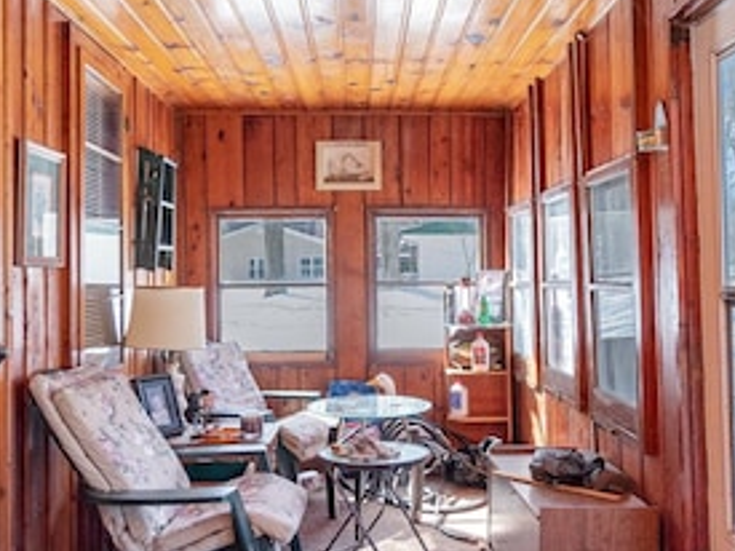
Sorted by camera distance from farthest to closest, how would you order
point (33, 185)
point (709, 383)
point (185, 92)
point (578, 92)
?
point (185, 92)
point (578, 92)
point (33, 185)
point (709, 383)

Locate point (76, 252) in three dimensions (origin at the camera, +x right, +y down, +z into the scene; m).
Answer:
(-1.29, -0.10, 3.48)

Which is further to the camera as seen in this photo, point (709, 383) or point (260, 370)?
point (260, 370)

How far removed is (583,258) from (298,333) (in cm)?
250

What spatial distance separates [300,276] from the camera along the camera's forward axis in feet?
18.3

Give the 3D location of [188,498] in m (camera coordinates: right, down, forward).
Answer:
(-0.66, 0.83, 2.89)

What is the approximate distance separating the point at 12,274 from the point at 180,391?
5.76 ft

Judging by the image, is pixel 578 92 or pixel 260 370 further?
pixel 260 370

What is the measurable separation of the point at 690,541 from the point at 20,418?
252 centimetres

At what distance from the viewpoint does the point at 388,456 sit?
11.6ft

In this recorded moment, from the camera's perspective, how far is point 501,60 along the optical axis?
4148 mm

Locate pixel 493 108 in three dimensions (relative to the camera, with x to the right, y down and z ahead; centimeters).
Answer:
(90, -119, 542)

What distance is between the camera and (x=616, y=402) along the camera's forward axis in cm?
330

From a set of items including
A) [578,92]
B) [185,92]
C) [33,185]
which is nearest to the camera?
[33,185]

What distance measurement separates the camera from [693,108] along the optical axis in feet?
8.52

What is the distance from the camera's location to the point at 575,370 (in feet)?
12.3

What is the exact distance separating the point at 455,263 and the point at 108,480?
127 inches

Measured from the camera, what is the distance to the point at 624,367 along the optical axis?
3.24 m

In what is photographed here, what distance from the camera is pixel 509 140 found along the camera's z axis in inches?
214

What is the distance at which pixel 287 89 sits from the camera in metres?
4.85

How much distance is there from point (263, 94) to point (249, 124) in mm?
527

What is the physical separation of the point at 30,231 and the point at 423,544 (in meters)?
2.23

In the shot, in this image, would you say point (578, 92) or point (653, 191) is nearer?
point (653, 191)
